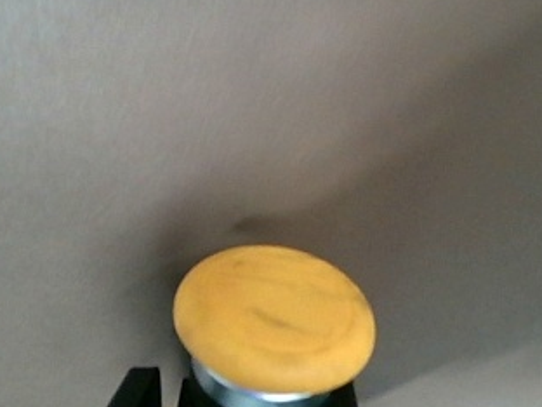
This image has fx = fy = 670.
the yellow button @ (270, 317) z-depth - 132 millimetres.
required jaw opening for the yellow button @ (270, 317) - 40 millimetres.
